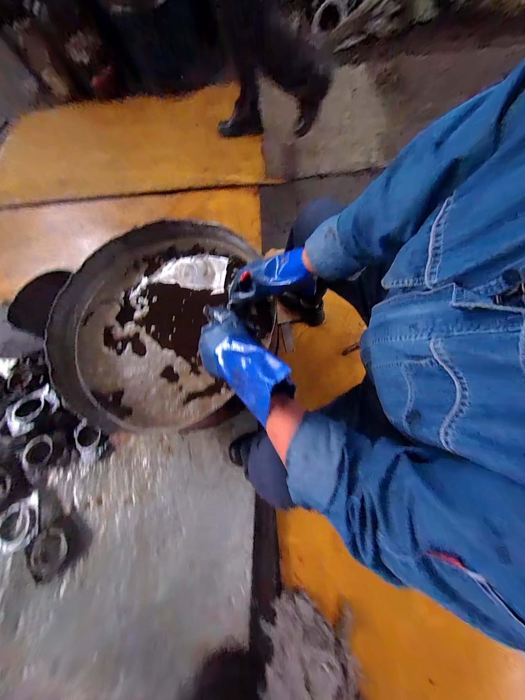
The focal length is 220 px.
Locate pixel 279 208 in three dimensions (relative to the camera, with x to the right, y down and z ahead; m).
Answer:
(0.089, -0.743, 1.154)

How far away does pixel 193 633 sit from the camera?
24.34 inches

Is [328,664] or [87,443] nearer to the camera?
[328,664]

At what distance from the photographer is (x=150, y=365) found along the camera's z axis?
57.0cm

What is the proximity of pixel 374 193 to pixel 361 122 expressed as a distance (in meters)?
1.426

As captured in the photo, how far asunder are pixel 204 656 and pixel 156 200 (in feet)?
5.752

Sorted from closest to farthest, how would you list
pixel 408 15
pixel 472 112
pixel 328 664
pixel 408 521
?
pixel 408 521
pixel 472 112
pixel 328 664
pixel 408 15

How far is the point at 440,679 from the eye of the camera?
0.598 m

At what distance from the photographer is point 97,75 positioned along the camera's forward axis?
4.557ft

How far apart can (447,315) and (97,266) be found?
2.652 feet

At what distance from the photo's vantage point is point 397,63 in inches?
46.26

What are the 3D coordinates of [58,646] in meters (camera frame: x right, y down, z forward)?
(-0.570, 0.830, 0.617)

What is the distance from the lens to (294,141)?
1204 millimetres

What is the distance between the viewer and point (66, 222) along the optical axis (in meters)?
1.182

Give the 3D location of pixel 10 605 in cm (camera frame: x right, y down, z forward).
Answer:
(-72.5, 73.4, 63.4)

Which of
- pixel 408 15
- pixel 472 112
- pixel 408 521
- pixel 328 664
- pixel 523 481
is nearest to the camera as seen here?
pixel 523 481

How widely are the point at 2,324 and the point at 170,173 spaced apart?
111.8 cm

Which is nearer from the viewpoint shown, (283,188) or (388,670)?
(388,670)

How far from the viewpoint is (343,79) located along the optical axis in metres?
1.247

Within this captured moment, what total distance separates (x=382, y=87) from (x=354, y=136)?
10.37 inches

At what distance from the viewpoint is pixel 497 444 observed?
0.156m

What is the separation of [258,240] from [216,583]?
1.336 meters

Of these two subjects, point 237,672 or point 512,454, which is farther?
point 237,672
